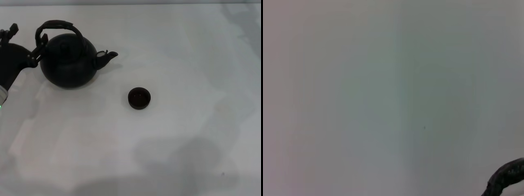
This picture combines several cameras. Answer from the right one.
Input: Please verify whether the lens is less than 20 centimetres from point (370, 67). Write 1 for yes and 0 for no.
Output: 0
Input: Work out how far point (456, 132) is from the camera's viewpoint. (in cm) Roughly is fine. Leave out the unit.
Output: 42
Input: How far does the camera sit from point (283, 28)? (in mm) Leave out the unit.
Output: 319
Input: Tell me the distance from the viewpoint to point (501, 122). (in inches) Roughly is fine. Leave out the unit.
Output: 18
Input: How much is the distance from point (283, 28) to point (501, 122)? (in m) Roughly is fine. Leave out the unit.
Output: 0.38
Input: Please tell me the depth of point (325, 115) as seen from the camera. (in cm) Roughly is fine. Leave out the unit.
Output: 34
